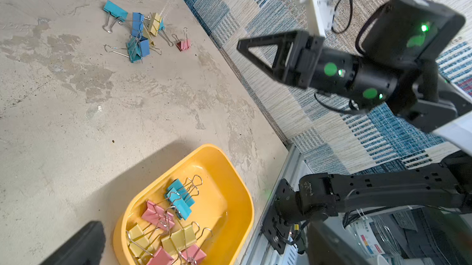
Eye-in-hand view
Does the left half of the photo contain more or less of the pink clip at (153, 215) than the right half?
More.

If the gripper pulled the pink clip sideways toward itself, which way would the pink clip slide, right or left, from the camera's view?
Right.

